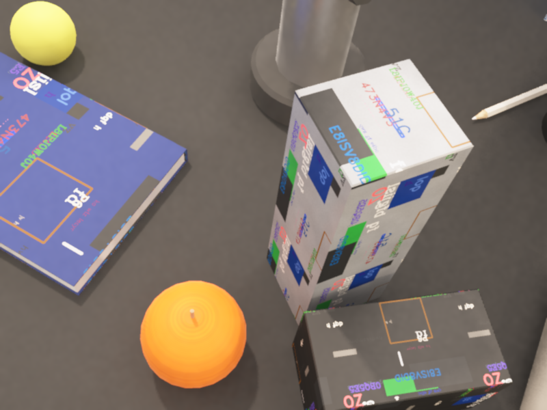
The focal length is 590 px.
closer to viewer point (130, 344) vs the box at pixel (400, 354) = the box at pixel (400, 354)
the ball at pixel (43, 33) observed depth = 52.1 centimetres
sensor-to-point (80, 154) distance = 49.3 centimetres
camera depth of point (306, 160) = 32.4 centimetres
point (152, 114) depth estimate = 54.5 centimetres
